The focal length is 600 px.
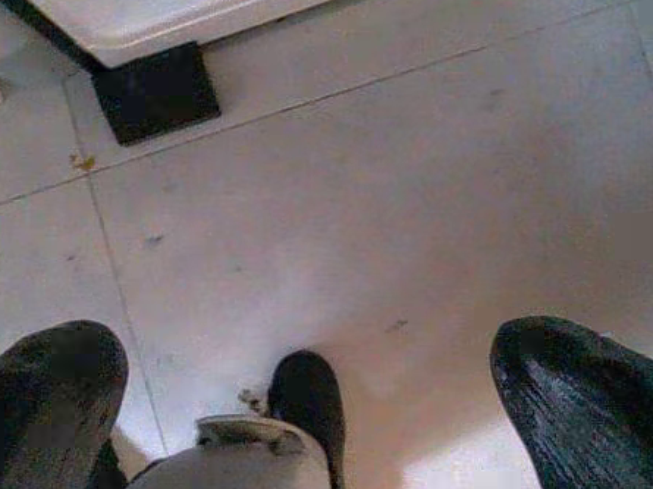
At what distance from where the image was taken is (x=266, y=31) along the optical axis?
619mm

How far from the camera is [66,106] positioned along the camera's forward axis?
642 mm

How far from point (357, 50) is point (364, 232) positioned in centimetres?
18.5

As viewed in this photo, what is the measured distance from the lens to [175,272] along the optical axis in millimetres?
636

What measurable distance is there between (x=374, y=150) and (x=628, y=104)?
9.93 inches

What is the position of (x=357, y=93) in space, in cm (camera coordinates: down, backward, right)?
(-15.4, -62.0, 3.1)

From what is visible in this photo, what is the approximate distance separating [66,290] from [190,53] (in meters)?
0.29

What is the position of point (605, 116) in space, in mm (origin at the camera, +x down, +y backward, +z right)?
(-126, -616, 276)

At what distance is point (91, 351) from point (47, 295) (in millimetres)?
619

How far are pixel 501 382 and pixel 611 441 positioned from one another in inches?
1.09

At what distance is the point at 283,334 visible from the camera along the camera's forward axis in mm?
635

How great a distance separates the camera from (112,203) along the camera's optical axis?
64.0 centimetres

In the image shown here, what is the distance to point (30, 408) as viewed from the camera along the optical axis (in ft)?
0.23

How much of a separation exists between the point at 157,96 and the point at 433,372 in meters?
0.40

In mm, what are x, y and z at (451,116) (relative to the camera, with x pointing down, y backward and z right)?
(-128, -619, 125)

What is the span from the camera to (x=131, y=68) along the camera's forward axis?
604mm

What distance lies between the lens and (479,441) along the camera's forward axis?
2.013ft

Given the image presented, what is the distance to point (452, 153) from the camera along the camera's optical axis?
61.9 cm
